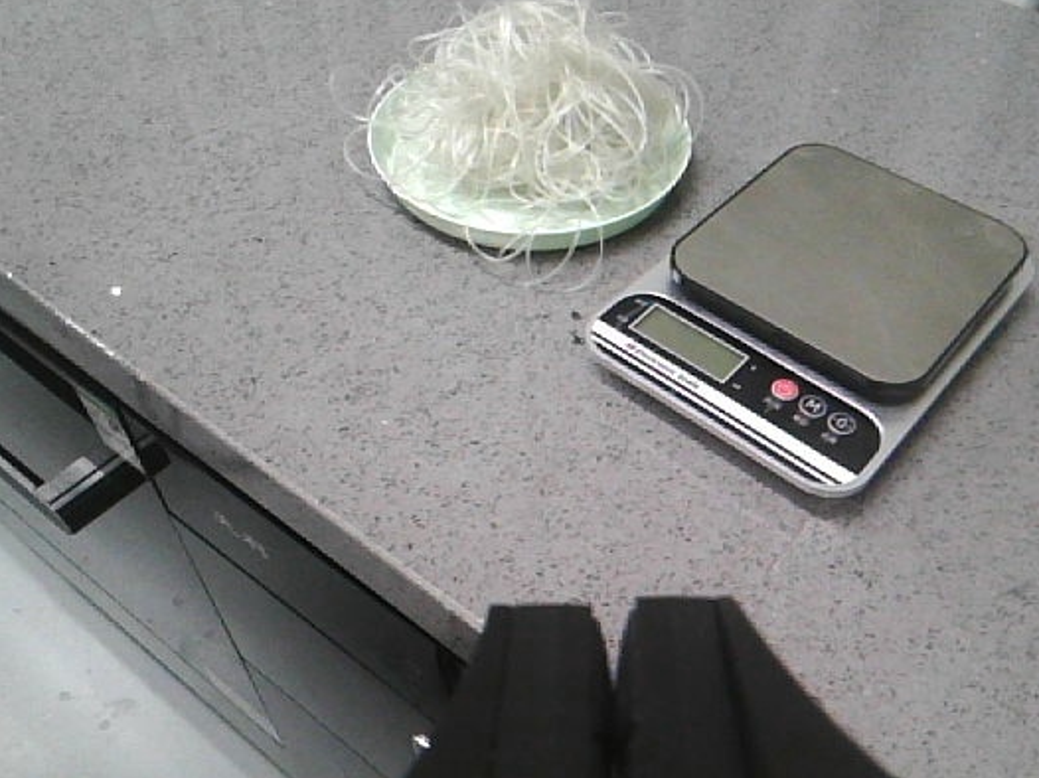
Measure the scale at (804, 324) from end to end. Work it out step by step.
True span ≈ 14.2 cm
Opposite edges: (709, 216), (934, 400)
Span in the image = √((934 - 709)² + (400 - 216)²) = 291 px
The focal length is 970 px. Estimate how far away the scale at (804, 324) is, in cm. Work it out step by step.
Depth = focal length × true span / span in the image = 970 × 14.2 / 291 = 47.3 cm
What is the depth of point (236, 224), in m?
0.525
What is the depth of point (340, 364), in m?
0.462
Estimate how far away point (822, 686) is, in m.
0.365
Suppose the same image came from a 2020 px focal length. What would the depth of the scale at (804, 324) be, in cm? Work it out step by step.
Depth = focal length × true span / span in the image = 2020 × 14.2 / 291 = 98.6 cm
